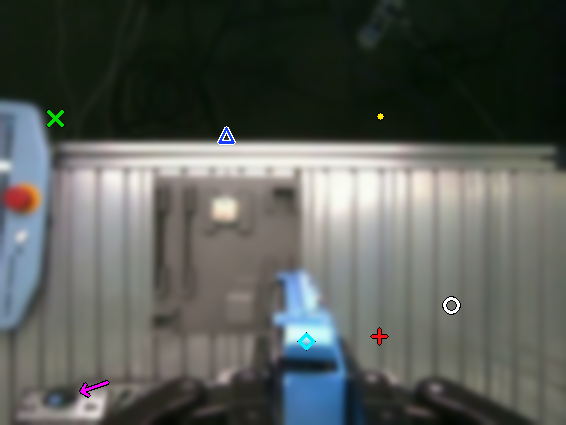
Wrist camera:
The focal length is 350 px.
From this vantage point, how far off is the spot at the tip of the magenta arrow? 0.364 m.
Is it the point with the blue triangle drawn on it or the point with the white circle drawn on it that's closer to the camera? The point with the white circle drawn on it.
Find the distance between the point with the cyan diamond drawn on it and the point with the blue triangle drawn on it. 1.283 m.
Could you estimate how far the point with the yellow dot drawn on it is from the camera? 1.358 m.
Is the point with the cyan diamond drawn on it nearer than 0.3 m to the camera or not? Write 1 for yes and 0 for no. 1
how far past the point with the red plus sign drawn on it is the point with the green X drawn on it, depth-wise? 0.814 m.
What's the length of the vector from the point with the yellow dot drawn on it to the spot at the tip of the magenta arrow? 1.293 m.
